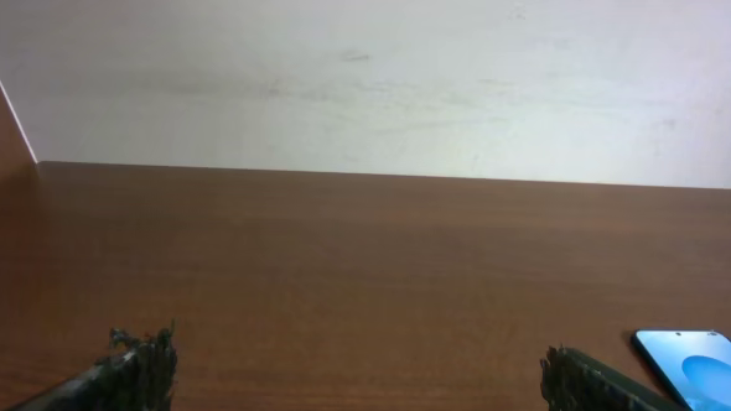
What lateral offset separates the phone from the gripper's fingertips? Roughly is fine. Answer: Estimate: 0.26 m right.
wrist camera vertical offset from the tool axis to the phone
Roughly is fine. Answer: Go 0.16 m down.
